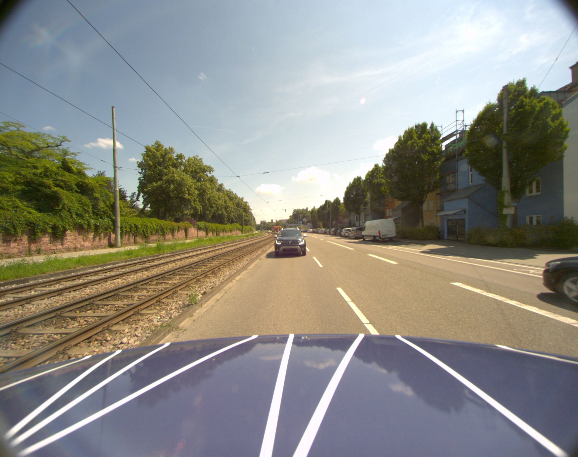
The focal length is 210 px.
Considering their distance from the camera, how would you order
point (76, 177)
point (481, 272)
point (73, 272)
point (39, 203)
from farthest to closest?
point (76, 177) → point (39, 203) → point (73, 272) → point (481, 272)

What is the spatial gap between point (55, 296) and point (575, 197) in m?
26.4

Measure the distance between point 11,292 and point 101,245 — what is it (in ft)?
39.6

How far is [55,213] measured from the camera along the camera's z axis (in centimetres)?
1310

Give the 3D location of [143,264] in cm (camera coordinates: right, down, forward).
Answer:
(-747, 186, 1069)

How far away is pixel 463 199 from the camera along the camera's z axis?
18.3 m

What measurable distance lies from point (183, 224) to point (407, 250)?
28028 millimetres

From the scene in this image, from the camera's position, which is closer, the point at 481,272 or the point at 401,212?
the point at 481,272

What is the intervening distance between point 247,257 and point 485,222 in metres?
20.4

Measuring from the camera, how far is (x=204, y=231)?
37.6 metres

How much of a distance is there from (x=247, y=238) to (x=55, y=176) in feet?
84.3

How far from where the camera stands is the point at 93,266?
30.5 ft

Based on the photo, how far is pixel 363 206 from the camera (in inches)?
1759

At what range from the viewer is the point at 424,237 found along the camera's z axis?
21.7 meters

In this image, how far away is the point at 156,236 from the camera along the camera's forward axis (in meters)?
23.5

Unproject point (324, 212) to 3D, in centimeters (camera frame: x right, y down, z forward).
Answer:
(1298, -573, 7424)

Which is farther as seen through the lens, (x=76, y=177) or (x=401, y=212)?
(x=401, y=212)

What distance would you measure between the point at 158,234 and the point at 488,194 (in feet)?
108

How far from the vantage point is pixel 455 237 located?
2020 centimetres

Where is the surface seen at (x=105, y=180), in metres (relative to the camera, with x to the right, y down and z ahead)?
(-25.72, -6.72, 29.53)

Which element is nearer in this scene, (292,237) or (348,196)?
(292,237)

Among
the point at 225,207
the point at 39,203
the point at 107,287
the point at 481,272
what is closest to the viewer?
the point at 107,287

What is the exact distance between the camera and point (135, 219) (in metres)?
20.4
